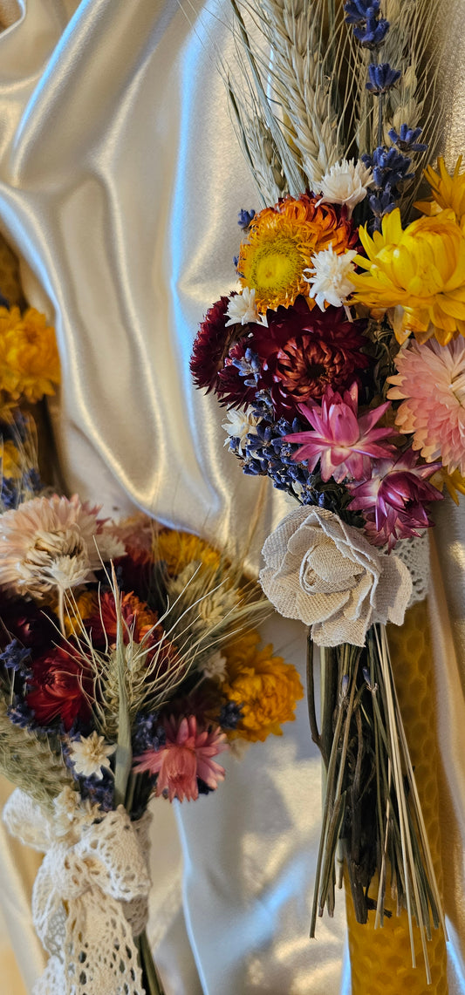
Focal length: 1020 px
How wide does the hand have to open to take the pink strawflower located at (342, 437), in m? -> 0.029 m
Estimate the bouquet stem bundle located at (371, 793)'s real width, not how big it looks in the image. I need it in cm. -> 2.9 cm
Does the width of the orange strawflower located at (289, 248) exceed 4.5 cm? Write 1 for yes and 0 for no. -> 0
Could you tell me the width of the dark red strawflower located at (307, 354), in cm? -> 3.3 cm
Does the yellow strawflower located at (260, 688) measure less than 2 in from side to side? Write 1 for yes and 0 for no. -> 1
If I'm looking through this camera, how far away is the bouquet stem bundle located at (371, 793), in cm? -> 33.0 cm
